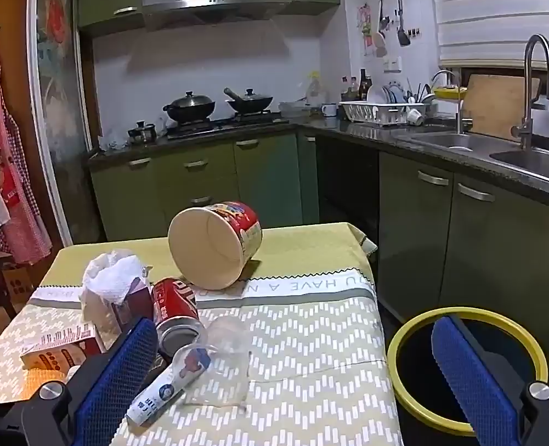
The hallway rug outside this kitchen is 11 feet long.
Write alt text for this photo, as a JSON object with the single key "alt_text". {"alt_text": "A kitchen with green cabinets and a cloth-covered table holding a tipped paper tub and other items, seen between two blue gripper fingers."}
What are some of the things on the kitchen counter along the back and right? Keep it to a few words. Pots, a stove, bottles, a dish rack, a cutting board
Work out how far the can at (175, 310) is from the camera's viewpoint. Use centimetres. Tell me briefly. Around 37.6 cm.
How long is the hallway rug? The hallway rug is 11 feet long.
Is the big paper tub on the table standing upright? No, it is lying on its side.
